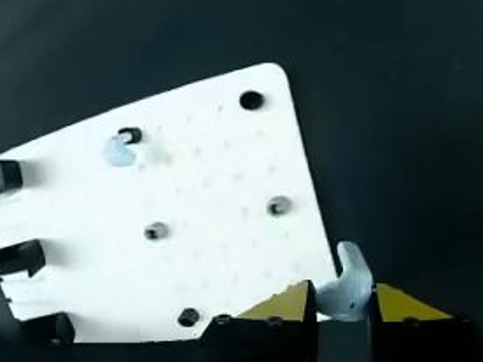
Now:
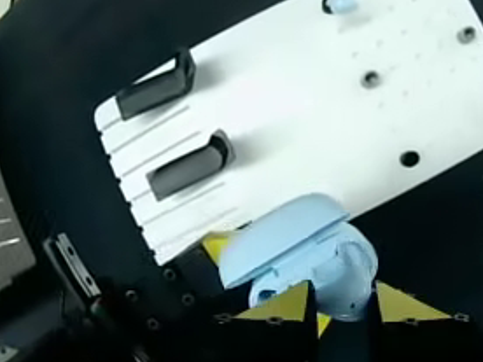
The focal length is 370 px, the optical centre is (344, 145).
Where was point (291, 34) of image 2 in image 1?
[101, 156]
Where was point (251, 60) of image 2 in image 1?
[69, 171]
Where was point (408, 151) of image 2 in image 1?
[190, 308]
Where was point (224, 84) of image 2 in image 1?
[48, 189]
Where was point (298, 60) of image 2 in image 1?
[100, 188]
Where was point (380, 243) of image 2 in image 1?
out of view
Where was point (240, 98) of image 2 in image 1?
[58, 207]
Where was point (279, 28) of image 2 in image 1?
[88, 148]
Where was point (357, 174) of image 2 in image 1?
[145, 311]
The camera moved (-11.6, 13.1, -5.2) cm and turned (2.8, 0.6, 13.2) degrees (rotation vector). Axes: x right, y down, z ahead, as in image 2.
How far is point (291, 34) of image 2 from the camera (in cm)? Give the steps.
Match in image 1: (101, 156)
Lens distortion: too large to triangulate
Estimated depth ≈ 24.8 cm
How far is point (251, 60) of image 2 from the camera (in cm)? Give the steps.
Match in image 1: (69, 171)
Lens distortion: too large to triangulate
Estimated depth ≈ 24.7 cm
